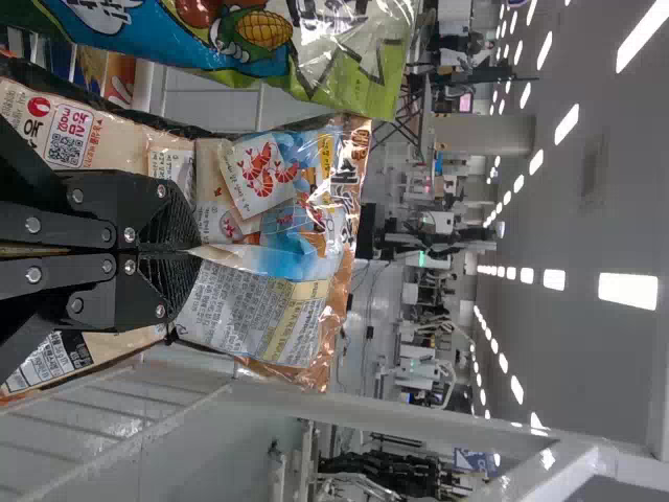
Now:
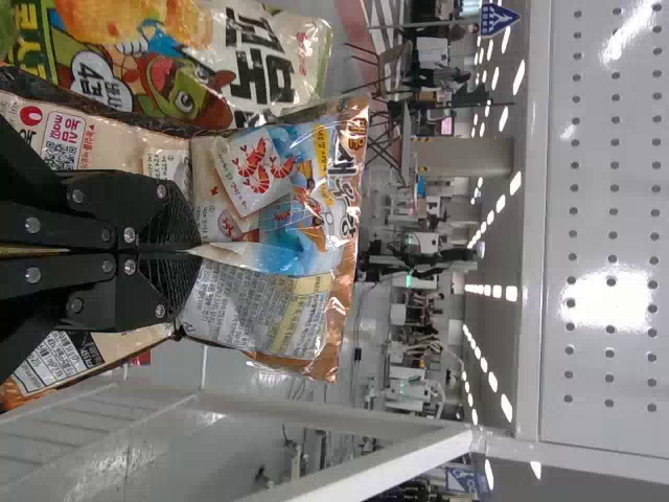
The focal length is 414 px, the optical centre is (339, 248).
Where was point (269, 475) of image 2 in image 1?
[281, 449]
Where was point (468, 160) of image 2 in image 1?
[486, 138]
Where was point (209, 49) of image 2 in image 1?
out of view
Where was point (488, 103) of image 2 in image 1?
[510, 78]
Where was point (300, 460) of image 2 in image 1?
[312, 435]
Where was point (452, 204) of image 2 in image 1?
[468, 183]
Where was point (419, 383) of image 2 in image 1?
[430, 362]
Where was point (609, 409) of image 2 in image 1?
out of view
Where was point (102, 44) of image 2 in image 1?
out of view
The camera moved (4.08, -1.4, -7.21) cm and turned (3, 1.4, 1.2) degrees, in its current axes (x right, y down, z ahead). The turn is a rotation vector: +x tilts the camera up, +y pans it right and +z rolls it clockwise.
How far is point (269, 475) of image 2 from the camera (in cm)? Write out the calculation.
Same point in image 1: (281, 449)
Lens distortion: small
With the camera's turn undone = (281, 449) rotated by (-3, -1.4, -1.2) degrees = (273, 479)
Parallax in x = 273 − 269 = 4 px, too small to triangulate
Estimated depth ≈ 293.5 cm
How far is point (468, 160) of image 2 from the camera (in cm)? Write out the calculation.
Same point in image 1: (486, 138)
Lens distortion: small
With the camera's turn undone = (486, 138) rotated by (-3, -1.4, -1.2) degrees = (471, 159)
Parallax in x = 471 − 468 = 3 px, too small to triangulate
Estimated depth ≈ 588.3 cm
